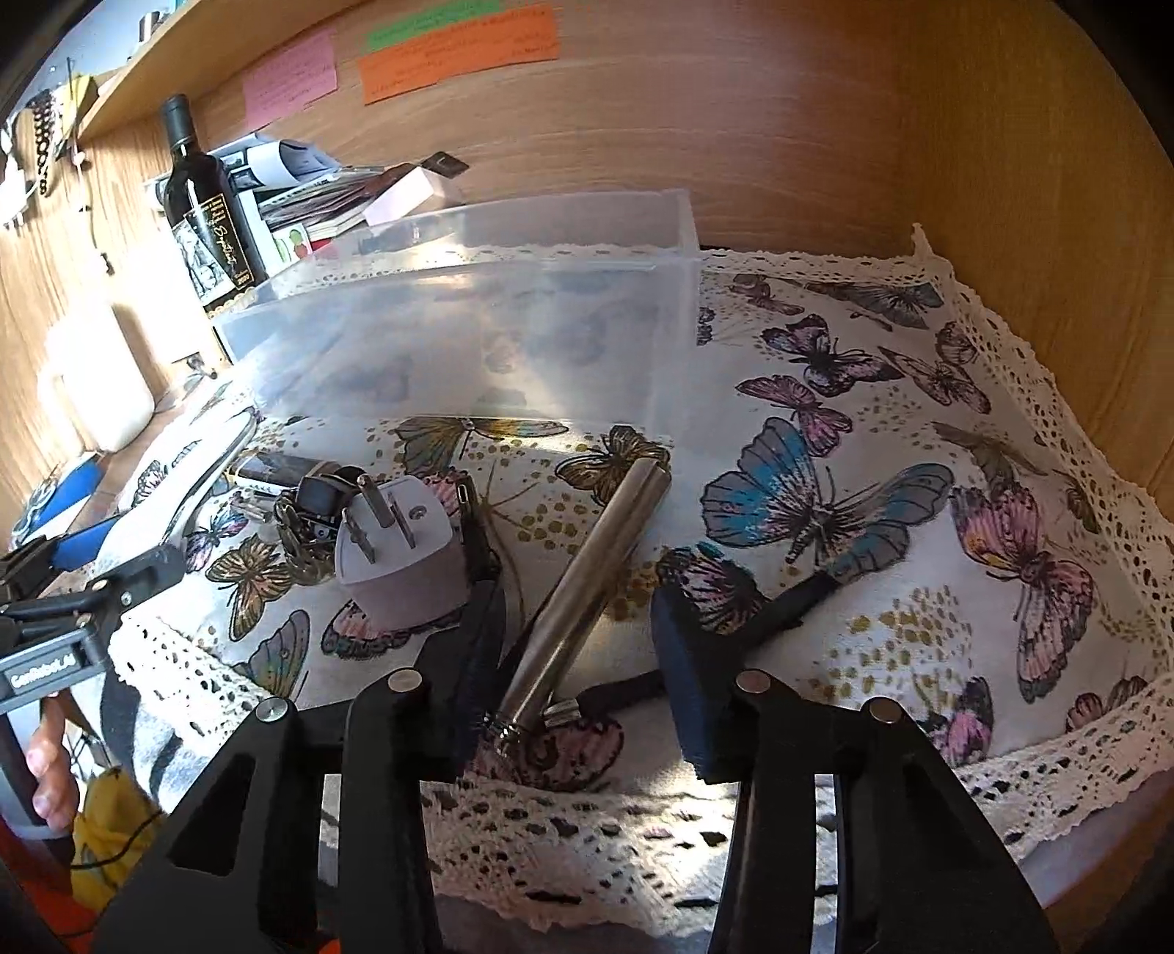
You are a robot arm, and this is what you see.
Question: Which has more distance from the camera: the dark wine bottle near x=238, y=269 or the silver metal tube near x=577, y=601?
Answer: The dark wine bottle.

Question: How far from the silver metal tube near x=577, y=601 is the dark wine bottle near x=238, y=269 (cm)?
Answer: 40.3 cm.

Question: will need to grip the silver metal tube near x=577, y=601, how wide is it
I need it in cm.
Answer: 1.5 cm.

